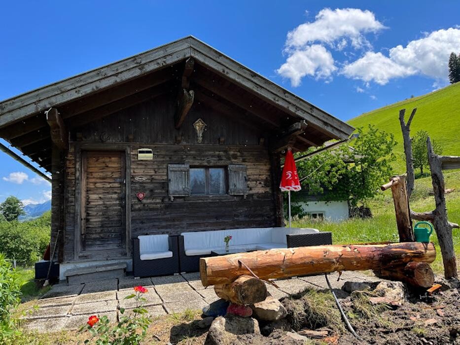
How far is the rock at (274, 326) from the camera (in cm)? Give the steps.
Edge pixels: (261, 331), (290, 324)
True span: about 28.4 cm
Apparent span = sqrt((290 - 261)^2 + (331 - 324)^2) = 30 px
Focal length: about 340 px
Depth = focal length * true span / apparent span = 340 * 28.4 / 30 = 321.9 cm
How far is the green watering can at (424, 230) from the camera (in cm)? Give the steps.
Edge pixels: (423, 221), (423, 242)
True span: about 28.7 cm
Apparent span = 242 - 221 = 21 px
Depth = focal length * true span / apparent span = 340 * 28.7 / 21 = 464.7 cm
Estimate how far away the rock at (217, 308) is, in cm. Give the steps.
Edge pixels: (202, 310), (228, 305)
True span: about 28.0 cm
Apparent span = sqrt((228 - 202)^2 + (310 - 305)^2) = 26 px
Depth = focal length * true span / apparent span = 340 * 28.0 / 26 = 366.2 cm
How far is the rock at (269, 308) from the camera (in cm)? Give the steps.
Edge pixels: (252, 309), (286, 309)
True span: about 32.4 cm
Apparent span = 286 - 252 = 34 px
Depth = focal length * true span / apparent span = 340 * 32.4 / 34 = 324.0 cm
